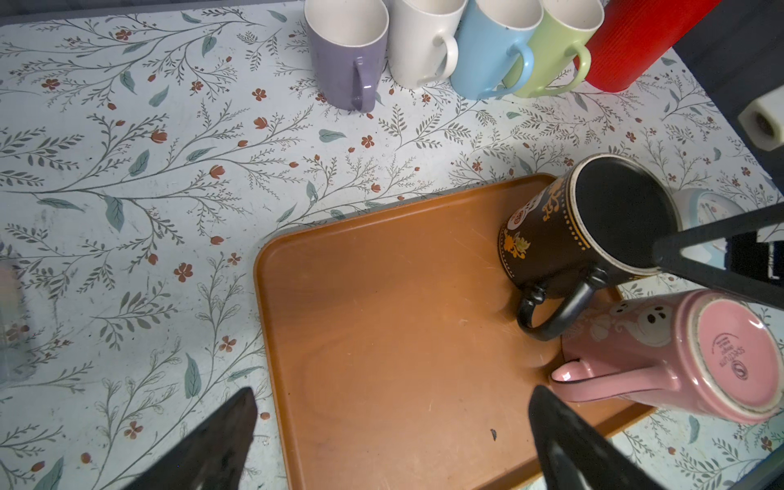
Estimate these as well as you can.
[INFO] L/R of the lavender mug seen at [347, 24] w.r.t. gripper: Left.
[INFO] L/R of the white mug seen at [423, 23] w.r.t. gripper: Right.
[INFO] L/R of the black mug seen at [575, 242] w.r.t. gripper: Right.
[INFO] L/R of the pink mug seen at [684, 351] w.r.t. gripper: Right.
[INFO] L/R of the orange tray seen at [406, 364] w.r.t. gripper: Right.
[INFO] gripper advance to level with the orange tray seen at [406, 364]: 13.0 centimetres.
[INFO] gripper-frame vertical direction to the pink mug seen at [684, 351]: Down.
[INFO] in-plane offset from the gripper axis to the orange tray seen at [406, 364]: 1.7 centimetres to the right, 12.9 centimetres down.
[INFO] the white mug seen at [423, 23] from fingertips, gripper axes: 3.6 centimetres to the right, 15.3 centimetres up, 28.9 centimetres forward.
